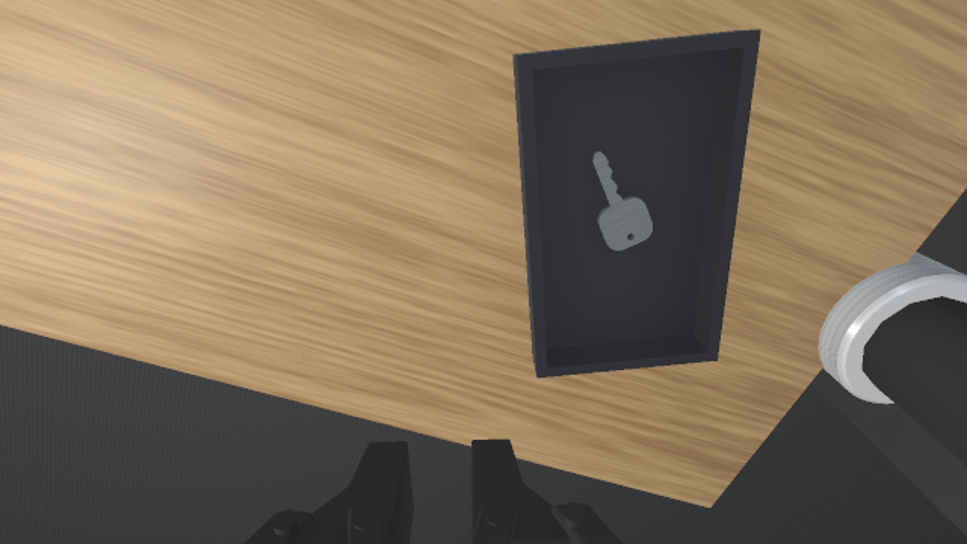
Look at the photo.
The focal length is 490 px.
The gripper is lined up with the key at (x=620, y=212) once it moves three inches right and one inch up.
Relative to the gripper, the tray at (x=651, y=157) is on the right.
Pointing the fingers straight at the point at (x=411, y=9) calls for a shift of one inch left and five inches up.
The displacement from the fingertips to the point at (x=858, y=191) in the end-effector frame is eight inches right, one inch up and six inches forward.
